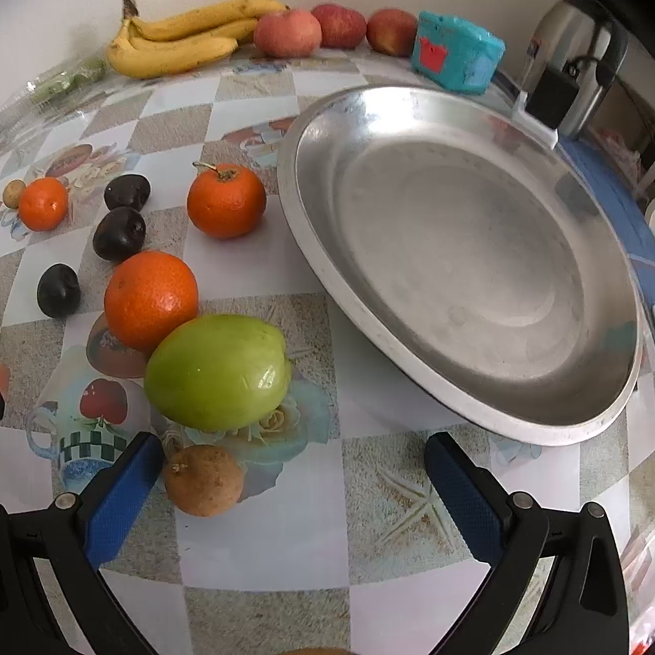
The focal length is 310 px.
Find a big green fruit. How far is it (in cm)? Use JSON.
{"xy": [217, 372], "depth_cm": 8.8}
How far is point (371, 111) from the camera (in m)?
0.15
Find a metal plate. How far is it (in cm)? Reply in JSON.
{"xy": [468, 262], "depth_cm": 13.8}
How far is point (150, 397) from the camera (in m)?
0.10
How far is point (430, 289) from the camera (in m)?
0.13
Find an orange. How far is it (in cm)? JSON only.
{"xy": [150, 301], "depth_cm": 9.9}
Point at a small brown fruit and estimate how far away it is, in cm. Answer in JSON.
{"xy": [202, 480], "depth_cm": 8.9}
